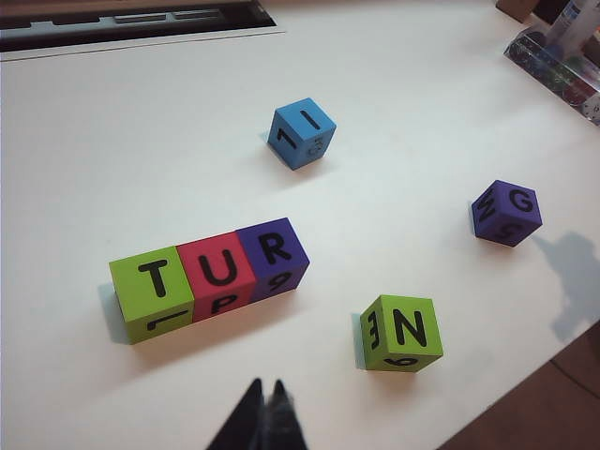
**Question:** Seen from the wrist camera, if a straight sideways move brings the gripper against the purple block at (507, 216), which side of the purple block at (507, 216), left or right, gets touched?
**Answer:** Left

**Question:** From the camera, which is not to the left of the other, the purple block at (507, 216) or the blue block at (301, 135)?
**Answer:** The purple block

